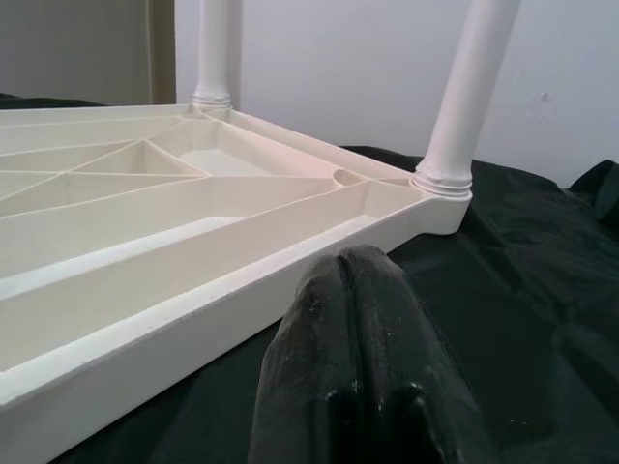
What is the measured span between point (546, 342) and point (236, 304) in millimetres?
183

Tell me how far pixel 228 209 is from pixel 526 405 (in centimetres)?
20.9

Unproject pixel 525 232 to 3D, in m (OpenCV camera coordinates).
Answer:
(0.199, 0.004, 0.357)

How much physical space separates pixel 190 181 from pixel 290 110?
0.322 meters

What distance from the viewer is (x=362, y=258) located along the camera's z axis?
8.3 centimetres

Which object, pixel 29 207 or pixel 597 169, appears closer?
pixel 29 207

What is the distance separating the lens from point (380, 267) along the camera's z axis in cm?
7.8

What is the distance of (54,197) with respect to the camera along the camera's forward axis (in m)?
0.229

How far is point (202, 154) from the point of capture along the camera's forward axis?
415 millimetres

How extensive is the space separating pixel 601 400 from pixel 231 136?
1.200 ft

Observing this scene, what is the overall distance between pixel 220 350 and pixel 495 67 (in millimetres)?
245

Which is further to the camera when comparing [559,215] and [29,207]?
[559,215]

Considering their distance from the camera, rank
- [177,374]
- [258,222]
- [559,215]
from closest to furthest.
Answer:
[177,374] < [258,222] < [559,215]

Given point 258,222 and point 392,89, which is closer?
point 258,222

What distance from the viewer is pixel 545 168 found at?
483mm

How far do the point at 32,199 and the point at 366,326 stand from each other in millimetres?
230

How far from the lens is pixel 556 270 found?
0.981 ft

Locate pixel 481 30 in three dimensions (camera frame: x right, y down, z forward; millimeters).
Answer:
(111, -127, 250)

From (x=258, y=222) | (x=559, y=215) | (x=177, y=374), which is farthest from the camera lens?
(x=559, y=215)

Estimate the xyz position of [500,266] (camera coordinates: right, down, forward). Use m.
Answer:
(0.145, 0.029, 0.295)

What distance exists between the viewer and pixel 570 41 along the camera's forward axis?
43.2 cm

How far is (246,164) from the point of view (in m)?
0.402

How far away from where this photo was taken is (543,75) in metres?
0.451
